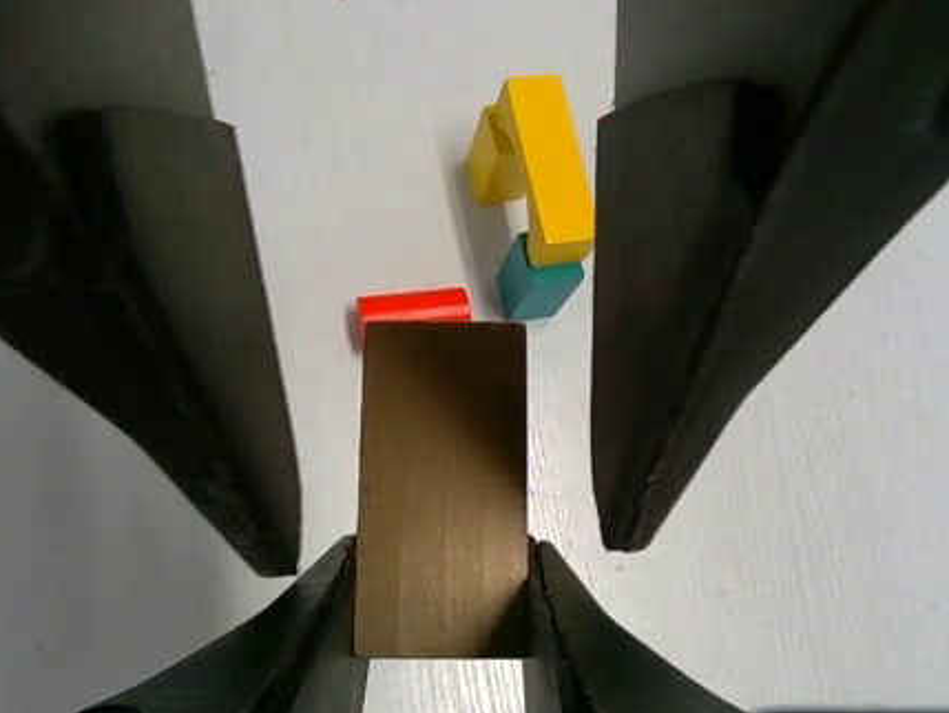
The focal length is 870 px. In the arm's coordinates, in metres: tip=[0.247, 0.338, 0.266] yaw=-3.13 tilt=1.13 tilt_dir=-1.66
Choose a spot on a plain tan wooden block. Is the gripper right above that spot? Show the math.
Plain tan wooden block: pixel (443, 545)
Spot straight below the gripper: (455, 565)
Offset right in the image ≈ -0.006 m
Offset up in the image ≈ 0.000 m
Image right, in the arm's axes = (cos(yaw), sin(yaw)) = (cos(-3.13), sin(-3.13)) = (-1.000, -0.012)
Image up, in the arm's axes = (-sin(yaw), cos(yaw)) = (0.012, -1.000)
Move = offset right × image right + offset up × image up = -0.006 × (-1.000, -0.012) + 0.000 × (0.012, -1.000) = (0.006, 0.000) m
New position = tip + move = (0.247, 0.338) + (0.006, 0.000) = (0.253, 0.338) m
Length of the move = √(0.006² + 0.000²) = 0.006 m
Lined up (within 0.02 m)? 0.006 < 0.02, so yes
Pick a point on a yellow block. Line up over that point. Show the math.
Yellow block: pixel (532, 107)
Spot straight below the gripper: (455, 565)
Offset right in the image ≈ 0.054 m
Offset up in the image ≈ 0.210 m
Image right, in the arm's axes = (cos(yaw), sin(yaw)) = (cos(-3.13), sin(-3.13)) = (-1.000, -0.012)
Image up, in the arm's axes = (-sin(yaw), cos(yaw)) = (0.012, -1.000)
Move = offset right × image right + offset up × image up = 0.054 × (-1.000, -0.012) + 0.210 × (0.012, -1.000) = (-0.051, -0.211) m
New position = tip + move = (0.247, 0.338) + (-0.051, -0.211) = (0.196, 0.127) m
Length of the move = √((-0.051)² + (-0.211)²) = 0.217 m
Lined up before the move (within 0.02 m)? 0.217 ≥ 0.02, so no
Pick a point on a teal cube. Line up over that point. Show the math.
Teal cube: pixel (532, 291)
Spot straight below the gripper: (455, 565)
Offset right in the image ≈ 0.065 m
Offset up in the image ≈ 0.146 m
Image right, in the arm's axes = (cos(yaw), sin(yaw)) = (cos(-3.13), sin(-3.13)) = (-1.000, -0.012)
Image up, in the arm's axes = (-sin(yaw), cos(yaw)) = (0.012, -1.000)
Move = offset right × image right + offset up × image up = 0.065 × (-1.000, -0.012) + 0.146 × (0.012, -1.000) = (-0.063, -0.147) m
New position = tip + move = (0.247, 0.338) + (-0.063, -0.147) = (0.184, 0.191) m
Length of the move = √((-0.063)² + (-0.147)²) = 0.160 m
Lined up before the move (within 0.02 m)? 0.160 ≥ 0.02, so no
